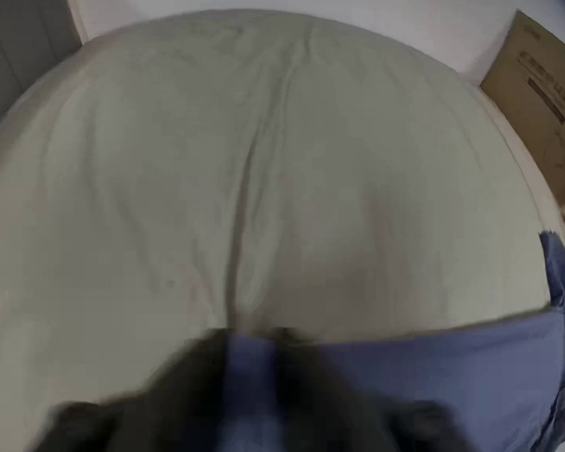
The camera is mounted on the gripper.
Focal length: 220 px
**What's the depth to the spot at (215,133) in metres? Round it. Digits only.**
0.16

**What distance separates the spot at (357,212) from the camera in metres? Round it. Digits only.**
0.15

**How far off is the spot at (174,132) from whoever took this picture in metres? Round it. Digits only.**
0.16

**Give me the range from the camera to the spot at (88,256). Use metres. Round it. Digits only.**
0.10

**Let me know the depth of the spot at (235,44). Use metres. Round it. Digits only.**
0.27

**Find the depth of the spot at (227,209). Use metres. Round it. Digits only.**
0.13

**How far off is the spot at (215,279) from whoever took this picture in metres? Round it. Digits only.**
0.11

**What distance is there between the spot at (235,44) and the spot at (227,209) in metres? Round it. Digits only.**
0.30

